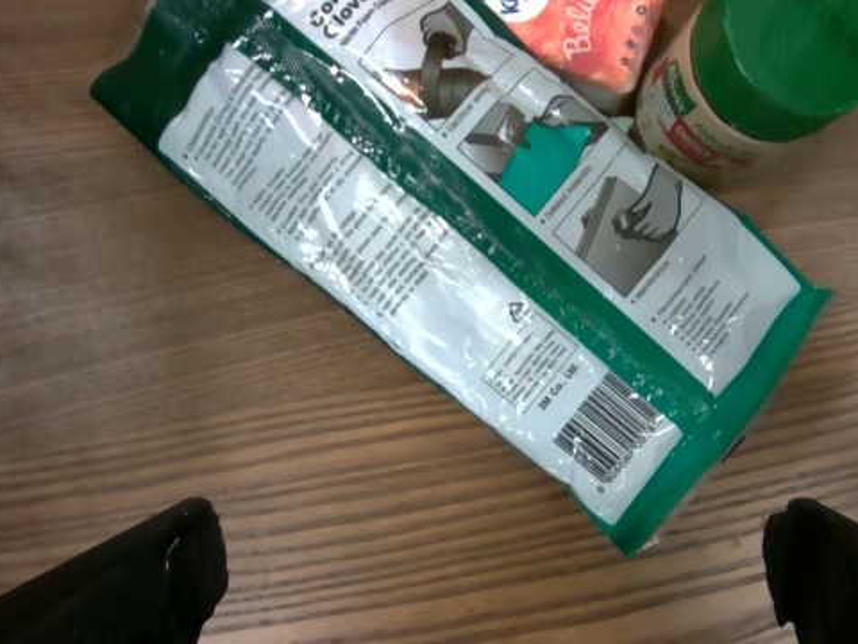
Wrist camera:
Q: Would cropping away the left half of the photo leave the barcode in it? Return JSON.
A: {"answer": "yes"}
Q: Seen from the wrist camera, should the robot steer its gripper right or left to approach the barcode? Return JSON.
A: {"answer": "right"}
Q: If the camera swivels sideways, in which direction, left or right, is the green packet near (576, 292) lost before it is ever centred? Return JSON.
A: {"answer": "left"}
